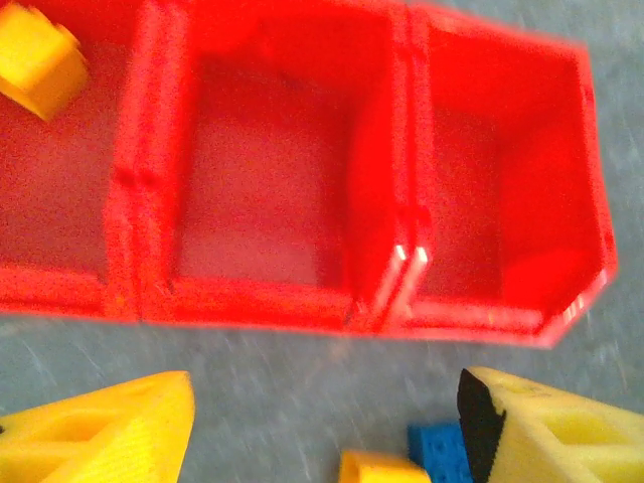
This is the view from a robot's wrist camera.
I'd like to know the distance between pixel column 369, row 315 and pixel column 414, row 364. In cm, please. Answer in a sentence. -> The segment joining pixel column 369, row 315 and pixel column 414, row 364 has a length of 7.1 cm.
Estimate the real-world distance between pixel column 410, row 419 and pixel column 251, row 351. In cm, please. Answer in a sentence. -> As the crow flies, pixel column 410, row 419 to pixel column 251, row 351 is 10.8 cm.
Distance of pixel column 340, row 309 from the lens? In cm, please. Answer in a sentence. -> Relative to the camera, pixel column 340, row 309 sits at a depth of 20.8 cm.
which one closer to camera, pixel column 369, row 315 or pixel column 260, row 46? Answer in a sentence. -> Of pixel column 369, row 315 and pixel column 260, row 46, the camera is closer to pixel column 369, row 315.
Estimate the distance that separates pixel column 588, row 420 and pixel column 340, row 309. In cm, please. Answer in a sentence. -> The Euclidean distance from pixel column 588, row 420 to pixel column 340, row 309 measures 14.4 cm.
